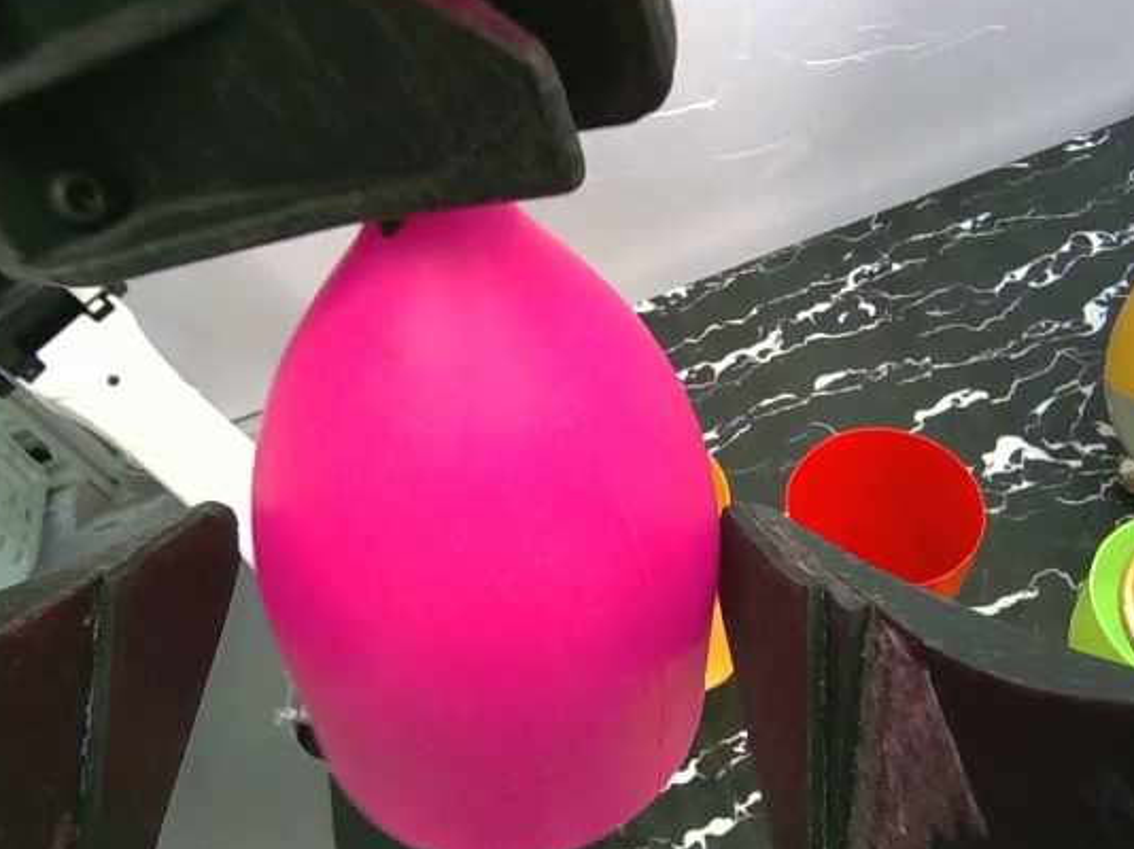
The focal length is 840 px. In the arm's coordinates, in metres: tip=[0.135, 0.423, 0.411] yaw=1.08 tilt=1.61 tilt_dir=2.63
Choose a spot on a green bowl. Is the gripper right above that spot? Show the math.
Green bowl: pixel (1086, 622)
Where the gripper would land: (474, 518)
Error right in the image: about 0.178 m
Error up in the image: about 0.069 m, after correcting for the viewing angle (in raw pixels, the point is below the landing spot)
Image right, in the arm's axes = (cos(yaw), sin(yaw)) = (cos(1.08), sin(1.08)) = (0.471, 0.882)
Image up, in the arm's axes = (-sin(yaw), cos(yaw)) = (-0.882, 0.471)
Move = error right * image right + error up * image up = 0.178 * (0.471, 0.882) + 0.069 * (-0.882, 0.471) = (0.023, 0.189) m
New position = tip + move = (0.135, 0.423) + (0.023, 0.189) = (0.158, 0.612) m
Length of the move = sqrt(0.023^2 + 0.189^2) = 0.190 m
Lined up (within 0.02 m)? 0.190 >= 0.02, so no
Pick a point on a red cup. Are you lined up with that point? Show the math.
Red cup: pixel (888, 495)
Where the gripper would land: (474, 518)
Error right in the image: about 0.130 m
Error up in the image: about 0.157 m
Image right, in the arm's axes = (cos(yaw), sin(yaw)) = (cos(1.08), sin(1.08)) = (0.471, 0.882)
Image up, in the arm's axes = (-sin(yaw), cos(yaw)) = (-0.882, 0.471)
Move = error right * image right + error up * image up = 0.130 * (0.471, 0.882) + 0.157 * (-0.882, 0.471) = (-0.077, 0.189) m
New position = tip + move = (0.135, 0.423) + (-0.077, 0.189) = (0.058, 0.612) m
Length of the move = sqrt((-0.077)^2 + 0.189^2) = 0.204 m
Lined up (within 0.02 m)? 0.204 >= 0.02, so no
